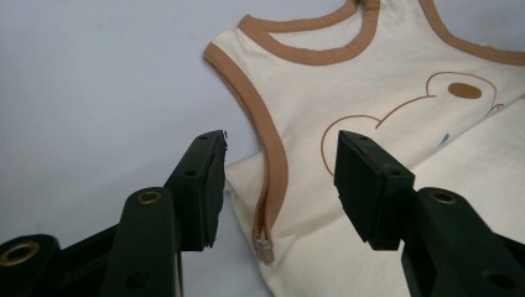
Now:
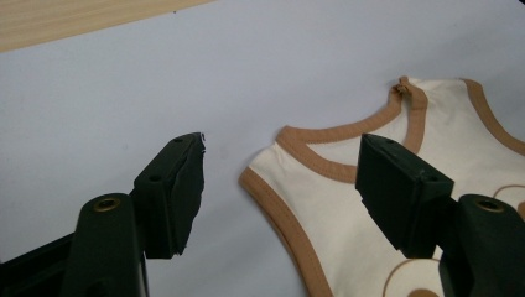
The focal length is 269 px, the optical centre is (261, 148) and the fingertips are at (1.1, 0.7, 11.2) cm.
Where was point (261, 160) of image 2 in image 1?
[223, 38]
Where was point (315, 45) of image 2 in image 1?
out of view
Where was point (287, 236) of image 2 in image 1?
[242, 95]
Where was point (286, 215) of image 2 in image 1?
[241, 78]
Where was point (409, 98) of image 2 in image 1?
[364, 1]
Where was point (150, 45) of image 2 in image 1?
out of view
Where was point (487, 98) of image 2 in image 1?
[434, 2]
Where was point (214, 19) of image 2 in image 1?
out of view
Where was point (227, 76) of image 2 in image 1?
out of view
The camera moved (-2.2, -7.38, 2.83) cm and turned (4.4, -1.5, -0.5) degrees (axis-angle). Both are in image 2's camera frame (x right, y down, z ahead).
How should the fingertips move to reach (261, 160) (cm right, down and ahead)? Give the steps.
Match in image 1: (223, 38)
Lens distortion: small
Corrected for the turn = (223, 38) rotated by (-4.4, 1.5, 0.5) degrees = (232, 61)
Parallax in y = 61 - 160 = -99 px
Pixels from centre = 61 - 148 = -87 px
Depth = (focal length * move down - pixels from centre * move ahead) / parallax = (269 * (-7.38) - (-87) * 2.83) / (-99) = (-1985.22 - (-246.21)) / (-99) = -1739.01 / (-99) = 17.6 cm
Right of the camera = (x - centre x) * depth / focal length = (261 - 261) * 17.6 / 269 = 0.0 cm
Down from the camera = (y - centre y) * depth / focal length = (160 - 148) * 17.6 / 269 = 0.8 cm
From the fingertips = (right, down, depth) - fingertips = (0.0, 0.8, 17.6) - (1.1, 0.7, 11.2) = (-1.1, 0.1, 6.4) cm
Would closing now pinch that exact spot? no
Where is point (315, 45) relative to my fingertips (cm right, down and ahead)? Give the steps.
Match in image 1: out of view, so can't triangulate
Estimated depth ≈ 24.0 cm
Right of the camera = (x - centre x) * depth / focal length = (315 - 261) * 24.0 / 269 = 4.8 cm
Down from the camera = (y - centre y) * depth / focal length = (45 - 148) * 24.0 / 269 = -9.2 cm
From the fingertips = (right, down, depth) - fingertips = (4.8, -9.2, 24.0) - (1.1, 0.7, 11.2) = (3.7, -9.9, 12.8) cm
Would closing now pinch that exact spot? no
